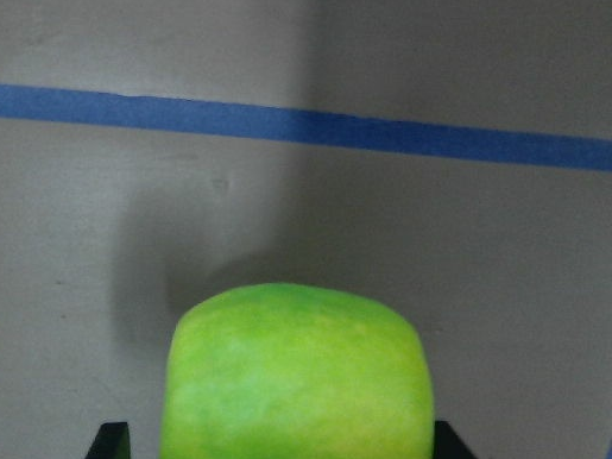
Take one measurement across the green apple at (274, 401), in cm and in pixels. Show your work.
Actual size ~ 6.5 cm
Endpoints: (165, 401), (431, 401)
Size in the image = 431 - 165 = 266 px
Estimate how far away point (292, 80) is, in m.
0.17
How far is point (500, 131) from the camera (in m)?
0.17
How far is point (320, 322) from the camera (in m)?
0.14
